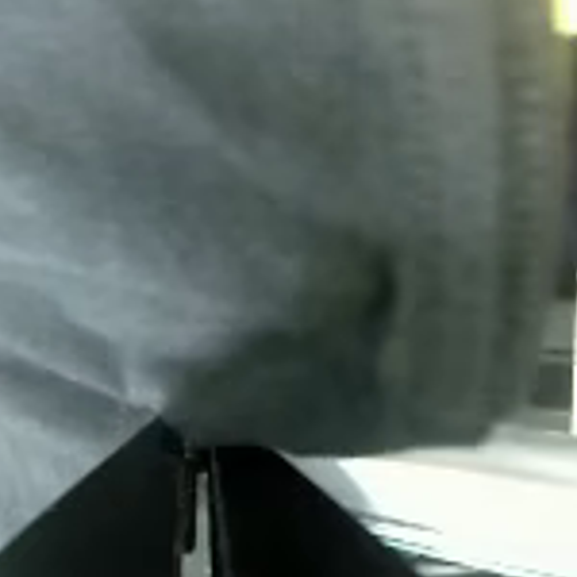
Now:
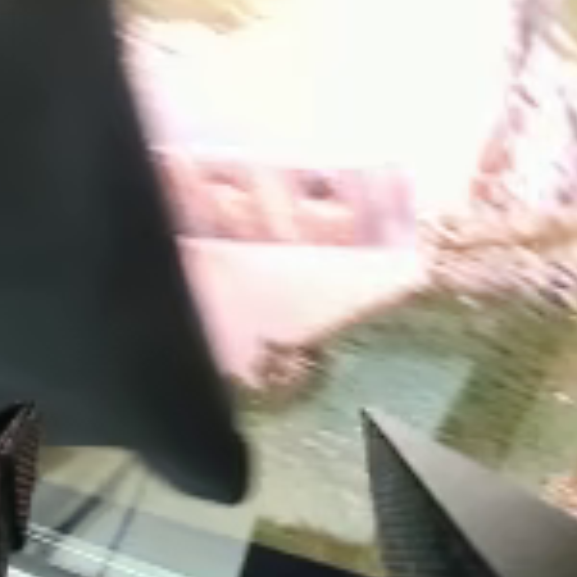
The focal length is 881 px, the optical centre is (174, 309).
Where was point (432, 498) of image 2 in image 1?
on the gripper
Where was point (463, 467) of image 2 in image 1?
on the gripper
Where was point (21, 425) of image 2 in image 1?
on the gripper
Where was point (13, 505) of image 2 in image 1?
on the gripper
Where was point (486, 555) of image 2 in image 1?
on the gripper
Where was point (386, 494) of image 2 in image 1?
on the gripper
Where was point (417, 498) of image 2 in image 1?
on the gripper
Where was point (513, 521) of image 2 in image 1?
on the gripper
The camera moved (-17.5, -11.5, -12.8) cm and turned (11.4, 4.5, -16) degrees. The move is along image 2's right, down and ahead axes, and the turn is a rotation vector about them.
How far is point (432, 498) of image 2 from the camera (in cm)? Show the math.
Same point in image 1: it moves with the camera, so can't triangulate
Depth ≈ 12.9 cm
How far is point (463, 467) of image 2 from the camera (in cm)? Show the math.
Same point in image 1: it moves with the camera, so can't triangulate
Depth ≈ 13.6 cm
